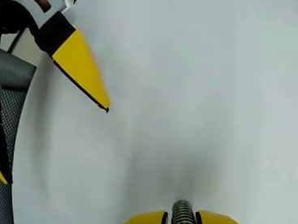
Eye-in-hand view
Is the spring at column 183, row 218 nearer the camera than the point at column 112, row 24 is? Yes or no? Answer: yes
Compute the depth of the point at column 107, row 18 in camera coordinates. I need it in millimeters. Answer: That's 201 millimeters.
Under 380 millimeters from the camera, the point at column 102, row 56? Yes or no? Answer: yes
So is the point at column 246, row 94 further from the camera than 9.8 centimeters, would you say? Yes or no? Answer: yes
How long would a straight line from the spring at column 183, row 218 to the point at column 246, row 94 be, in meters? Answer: Approximately 0.124 meters.
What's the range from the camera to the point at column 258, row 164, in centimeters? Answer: The point at column 258, row 164 sits about 12.4 centimeters away.
